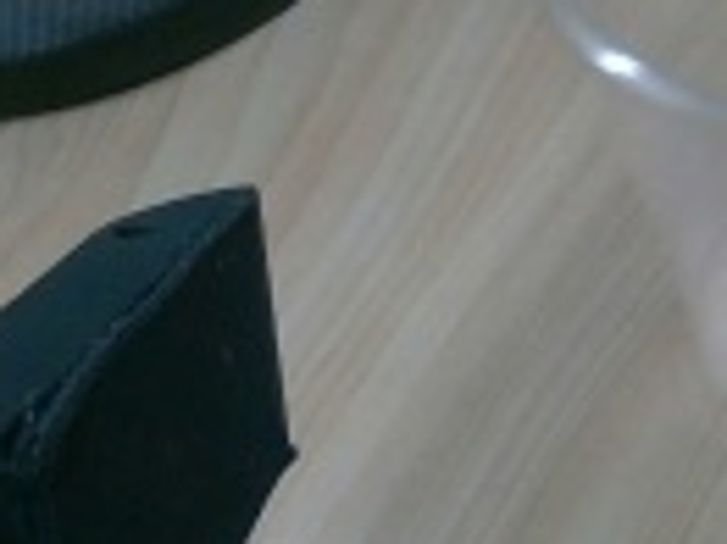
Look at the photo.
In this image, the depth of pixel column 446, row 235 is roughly 235 millimetres.
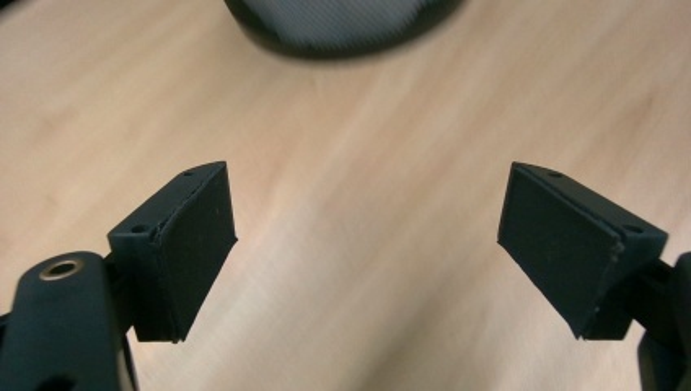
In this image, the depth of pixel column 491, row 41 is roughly 248 millimetres.
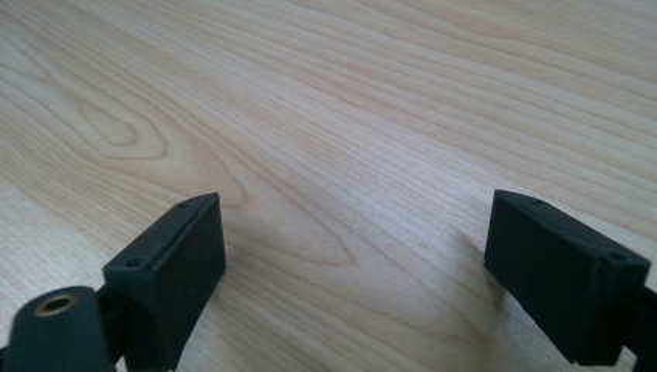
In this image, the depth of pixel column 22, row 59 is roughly 145 millimetres.
